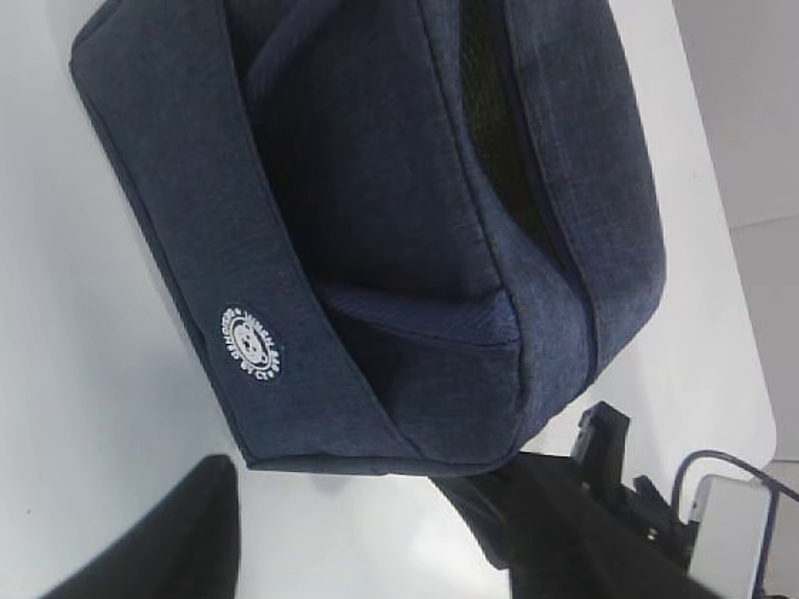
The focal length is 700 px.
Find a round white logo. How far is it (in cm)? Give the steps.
Position in the image: (254, 344)
Edges: (223, 314), (276, 374)
Size in pixels = √((276 − 223)² + (374 − 314)²) = 80 px
Actual size ≈ 3.1 cm
Distance = focal length × actual size ÷ size in pixels = 700 × 3.1 ÷ 80 = 27.1 cm
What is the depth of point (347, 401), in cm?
24.1
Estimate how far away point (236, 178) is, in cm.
22.9
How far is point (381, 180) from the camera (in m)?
0.200
